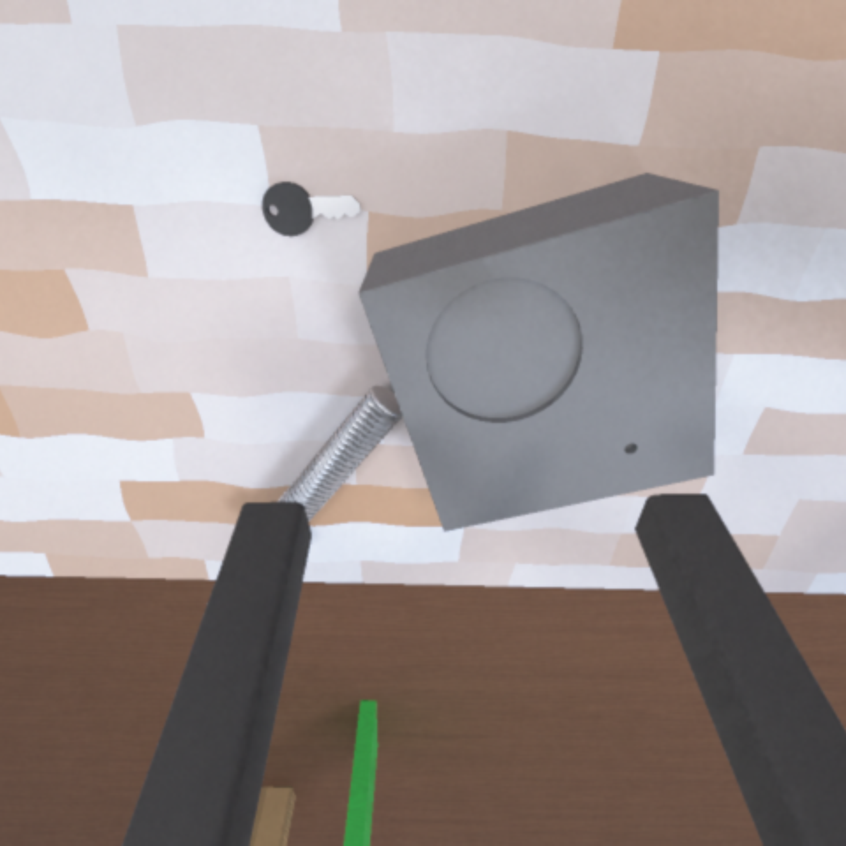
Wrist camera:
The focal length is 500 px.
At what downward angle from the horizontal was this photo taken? 59°
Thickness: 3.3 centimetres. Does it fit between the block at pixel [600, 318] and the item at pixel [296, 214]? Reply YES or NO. NO
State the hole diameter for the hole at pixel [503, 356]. 5.4 centimetres
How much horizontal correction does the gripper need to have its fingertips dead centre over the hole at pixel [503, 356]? 1.7 centimetres
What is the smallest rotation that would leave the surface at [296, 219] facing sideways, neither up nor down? 90°
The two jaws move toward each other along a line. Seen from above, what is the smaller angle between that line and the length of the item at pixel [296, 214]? 8°
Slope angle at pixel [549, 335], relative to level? 0°
